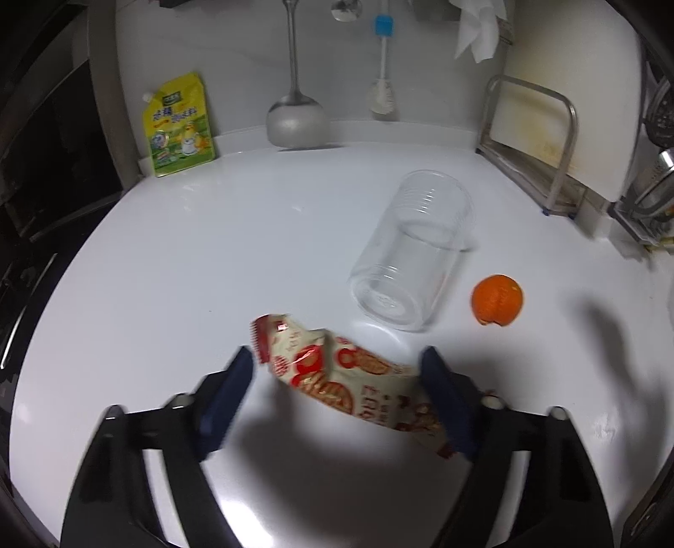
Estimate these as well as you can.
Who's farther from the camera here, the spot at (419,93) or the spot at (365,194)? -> spot at (419,93)
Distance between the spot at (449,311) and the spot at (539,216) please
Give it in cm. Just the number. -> 23.4
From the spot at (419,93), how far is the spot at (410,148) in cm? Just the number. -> 10.6
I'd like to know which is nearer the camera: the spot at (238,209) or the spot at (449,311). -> spot at (449,311)
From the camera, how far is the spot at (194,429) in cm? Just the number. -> 6.1
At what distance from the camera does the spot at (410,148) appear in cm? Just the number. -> 38.7
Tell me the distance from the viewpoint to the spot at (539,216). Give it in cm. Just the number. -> 25.4
